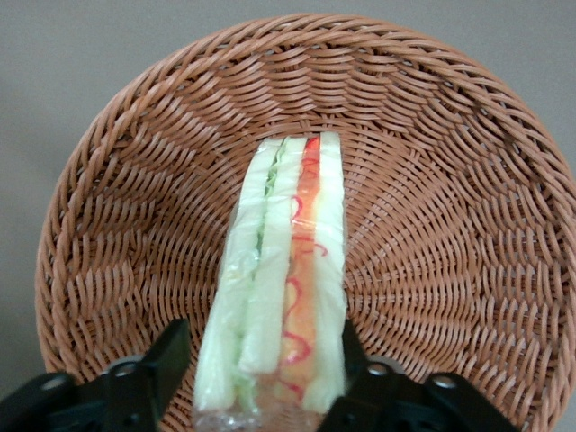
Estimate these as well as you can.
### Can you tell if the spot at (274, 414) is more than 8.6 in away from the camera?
no

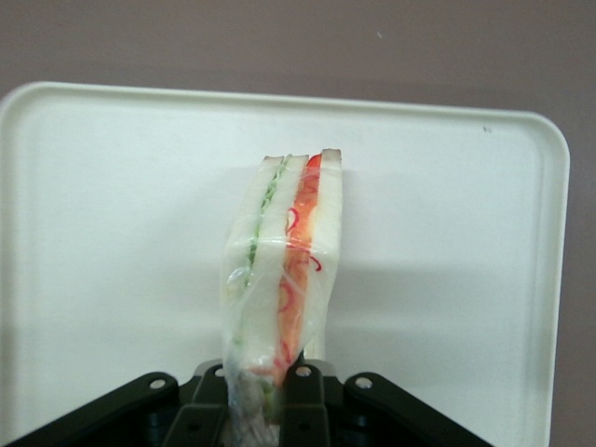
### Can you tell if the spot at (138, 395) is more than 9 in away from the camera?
no

